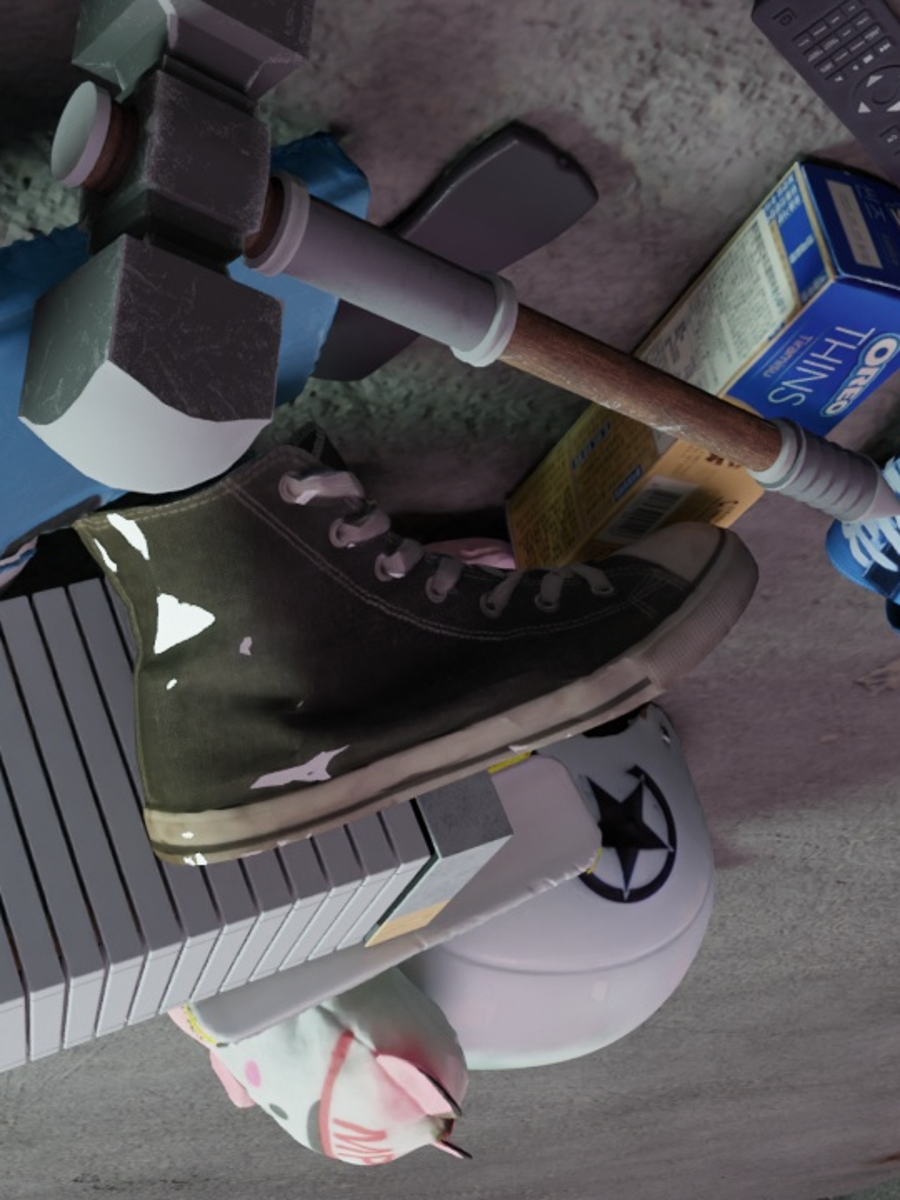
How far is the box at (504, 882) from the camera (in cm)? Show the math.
Edge pixels: (168, 1014), (587, 805)
Physical size ≈ 21.7 cm
Apparent size = sqrt((587 - 168)^2 + (1014 - 805)^2) = 468 px
Focal length ≈ 1530 px
Distance = focal length * physical size / apparent size = 1530 * 21.7 / 468 = 70.9 cm
